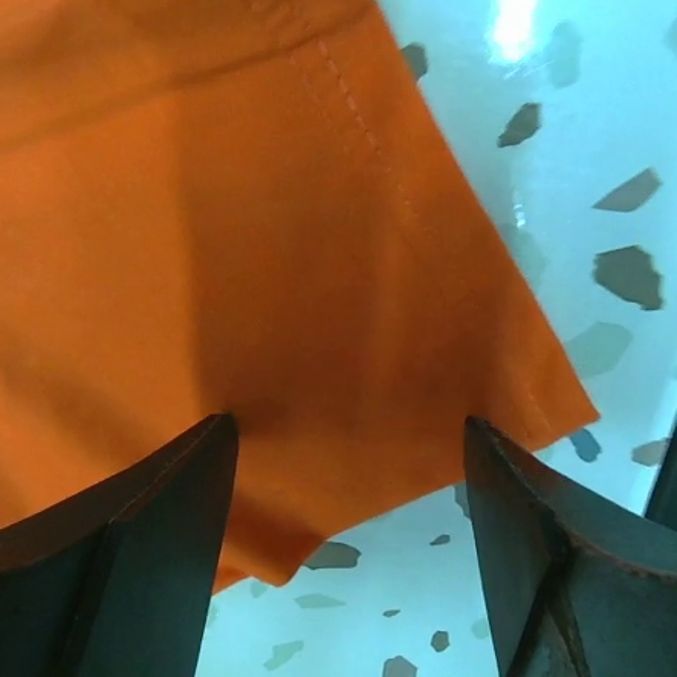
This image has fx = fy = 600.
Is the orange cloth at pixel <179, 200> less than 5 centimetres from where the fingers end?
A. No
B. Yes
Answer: A
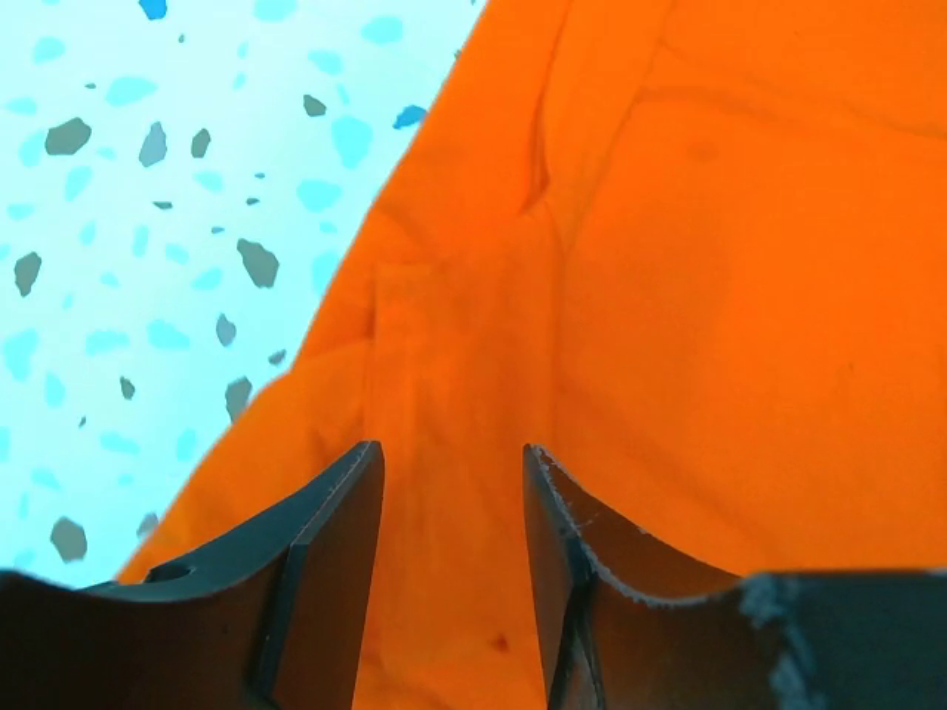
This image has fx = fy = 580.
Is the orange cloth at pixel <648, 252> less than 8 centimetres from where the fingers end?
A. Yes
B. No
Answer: B
